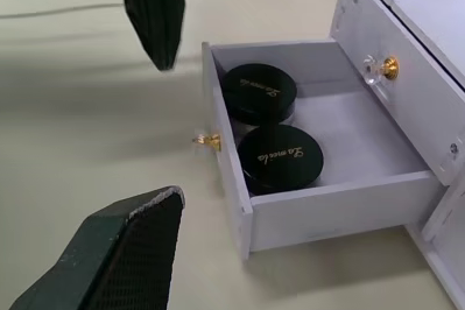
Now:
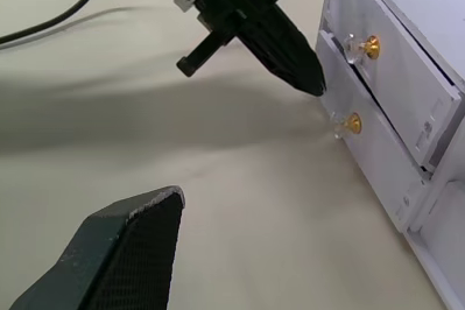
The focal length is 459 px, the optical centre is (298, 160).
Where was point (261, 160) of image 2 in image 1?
hidden
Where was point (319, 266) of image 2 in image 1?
[337, 276]
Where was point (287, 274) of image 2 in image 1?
[306, 284]
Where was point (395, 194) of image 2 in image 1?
[409, 204]
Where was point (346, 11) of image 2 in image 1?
[360, 26]
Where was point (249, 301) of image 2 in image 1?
out of view
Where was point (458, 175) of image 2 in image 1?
out of view
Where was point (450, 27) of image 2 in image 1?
out of view
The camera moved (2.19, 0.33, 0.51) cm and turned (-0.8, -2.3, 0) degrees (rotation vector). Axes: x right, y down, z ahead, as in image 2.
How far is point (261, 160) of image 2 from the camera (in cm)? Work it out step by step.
In image 1: hidden, so can't triangulate
Estimated depth ~ 31.0 cm
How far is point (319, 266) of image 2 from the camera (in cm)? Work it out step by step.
In image 1: (337, 276)
Lens distortion: small
Corrected for the turn = (337, 276) rotated by (0.8, 2.3, 0) degrees = (355, 270)
Disparity in x = 355 - 319 = 36 px
Pixels from centre = 355 - 298 = 57 px
Depth = (focal length * move right - pixels from centre * move ahead) / disparity = (459 * 2.19 - 57 * 0.51) / 36 = (1005.21 - 29.07) / 36 = 976.14 / 36 = 27.1 cm
